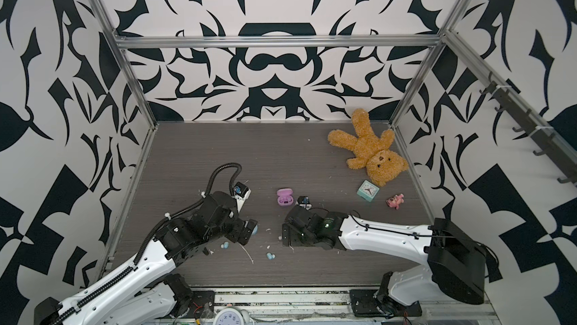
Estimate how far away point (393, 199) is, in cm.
95.1
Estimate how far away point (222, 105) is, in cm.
121.4
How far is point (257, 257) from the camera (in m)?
0.847
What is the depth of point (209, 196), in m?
0.556
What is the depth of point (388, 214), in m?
0.962
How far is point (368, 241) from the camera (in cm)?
54.0
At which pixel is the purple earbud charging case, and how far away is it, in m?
(284, 195), 0.984 m
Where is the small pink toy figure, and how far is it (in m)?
(394, 201), 0.948 m
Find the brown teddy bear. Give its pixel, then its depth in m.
(384, 165), 0.983 m
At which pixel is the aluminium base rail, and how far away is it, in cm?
(299, 303), 76.9 cm
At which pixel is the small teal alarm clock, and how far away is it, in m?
(368, 190), 0.986 m
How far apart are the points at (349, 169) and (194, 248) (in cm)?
75.3
